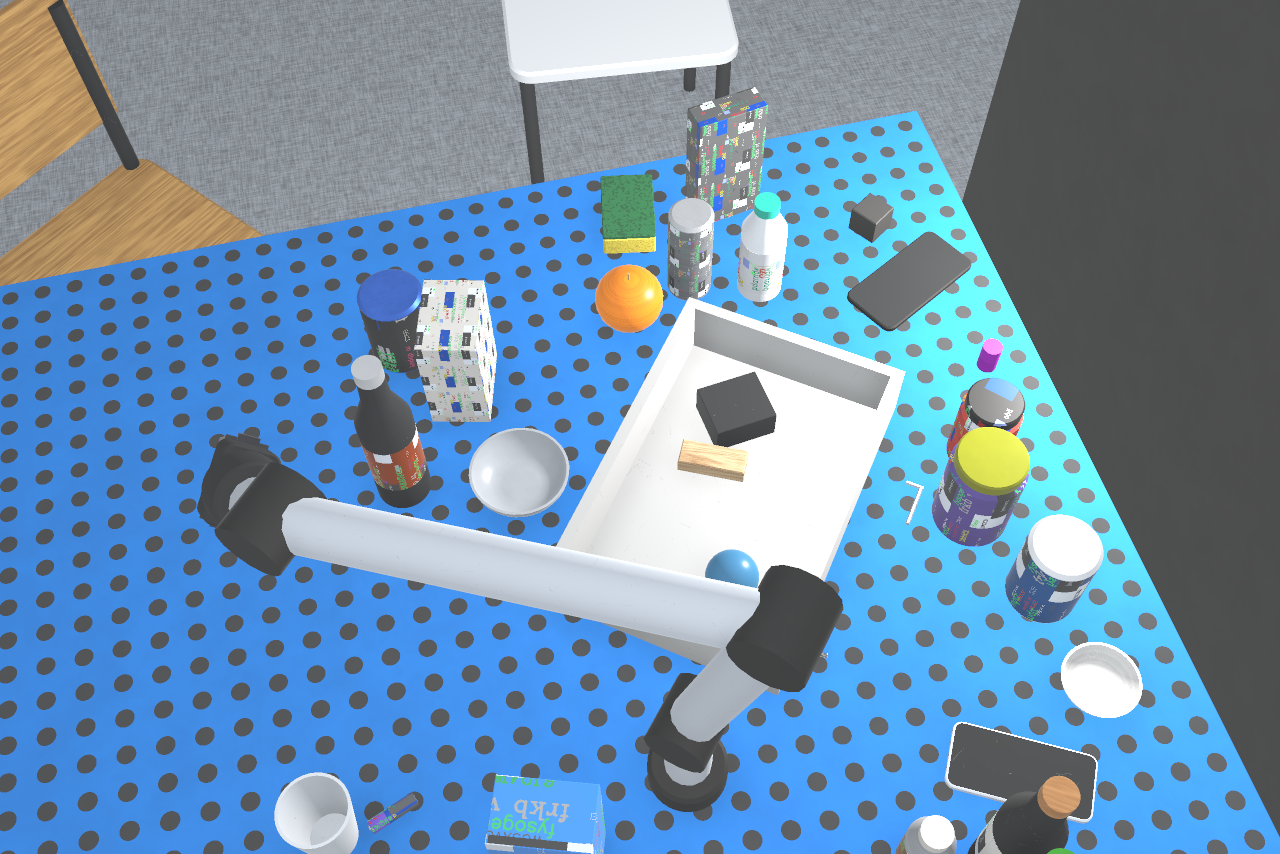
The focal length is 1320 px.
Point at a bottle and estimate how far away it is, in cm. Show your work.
Position in the image: (389, 437)
Edges: (359, 440), (414, 422)
Size in the image = sqrt((414 - 359)^2 + (440 - 422)^2) = 58 px
Real size ≈ 5.8 cm
Depth = focal length * real size / size in the image = 1320 * 5.8 / 58 = 132.0 cm
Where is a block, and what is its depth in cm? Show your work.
Position in the image: (713, 460)
Edges: (679, 454), (745, 466)
Size in the image = sqrt((745 - 679)^2 + (466 - 454)^2) = 67 px
Real size ≈ 7.4 cm
Depth = focal length * real size / size in the image = 1320 * 7.4 / 67 = 145.8 cm
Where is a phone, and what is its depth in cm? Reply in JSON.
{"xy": [909, 281], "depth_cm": 161.5}
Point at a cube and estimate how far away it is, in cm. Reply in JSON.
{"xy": [871, 217], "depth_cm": 163.1}
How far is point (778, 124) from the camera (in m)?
3.030
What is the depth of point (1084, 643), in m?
1.343
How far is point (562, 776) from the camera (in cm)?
130.3
